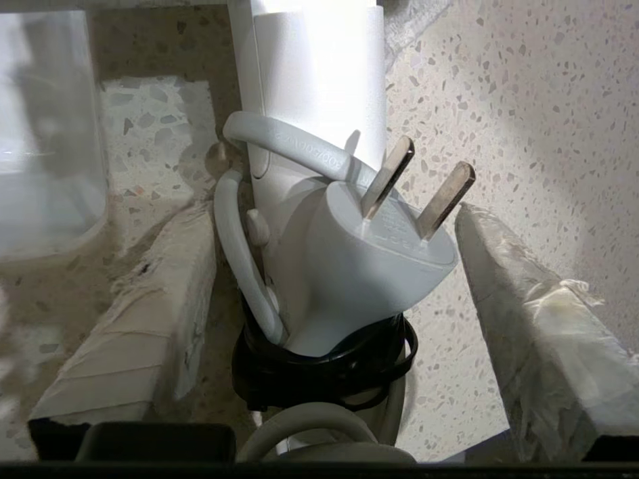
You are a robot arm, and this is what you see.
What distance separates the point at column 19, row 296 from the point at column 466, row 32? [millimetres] about 161 millimetres
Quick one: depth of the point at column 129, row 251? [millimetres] about 123 millimetres
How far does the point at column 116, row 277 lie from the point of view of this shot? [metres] about 0.123 metres
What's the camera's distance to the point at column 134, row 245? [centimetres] about 12.3 centimetres
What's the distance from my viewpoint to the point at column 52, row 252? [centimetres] about 11.4 centimetres
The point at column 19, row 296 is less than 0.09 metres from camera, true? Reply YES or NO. NO
